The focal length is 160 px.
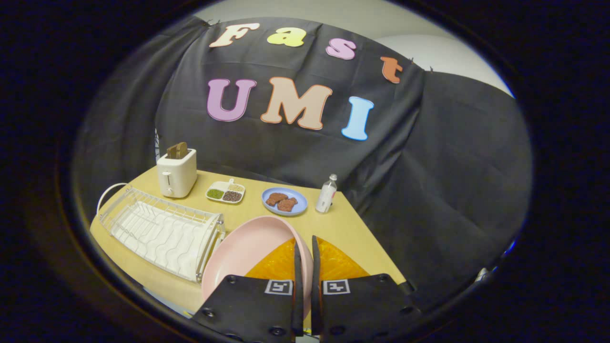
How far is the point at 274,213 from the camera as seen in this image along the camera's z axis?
0.591m

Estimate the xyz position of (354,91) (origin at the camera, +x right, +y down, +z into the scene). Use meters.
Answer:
(0.290, -0.611, 0.793)

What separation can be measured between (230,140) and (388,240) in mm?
1265

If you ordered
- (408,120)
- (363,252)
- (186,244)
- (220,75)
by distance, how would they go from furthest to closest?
(408,120), (220,75), (363,252), (186,244)

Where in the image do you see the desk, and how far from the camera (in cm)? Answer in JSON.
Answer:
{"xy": [352, 228], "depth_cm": 60.1}

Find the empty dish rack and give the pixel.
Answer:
(161,231)

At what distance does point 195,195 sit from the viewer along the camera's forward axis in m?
0.546

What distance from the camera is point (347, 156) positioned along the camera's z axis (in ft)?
3.024

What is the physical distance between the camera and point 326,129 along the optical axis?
2.867 ft

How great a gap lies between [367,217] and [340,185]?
43.1 centimetres

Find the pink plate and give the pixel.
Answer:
(248, 252)

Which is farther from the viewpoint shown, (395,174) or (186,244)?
(395,174)

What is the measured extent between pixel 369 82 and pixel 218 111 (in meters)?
0.960

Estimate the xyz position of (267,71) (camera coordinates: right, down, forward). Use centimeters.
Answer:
(-23.3, -70.8, 67.9)

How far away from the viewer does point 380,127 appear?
87.9cm

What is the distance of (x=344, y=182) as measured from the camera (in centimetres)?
98.3

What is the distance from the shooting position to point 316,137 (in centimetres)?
88.5

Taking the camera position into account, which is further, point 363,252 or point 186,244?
point 363,252

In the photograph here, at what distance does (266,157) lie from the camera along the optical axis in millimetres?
901

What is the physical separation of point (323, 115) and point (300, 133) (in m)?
0.186
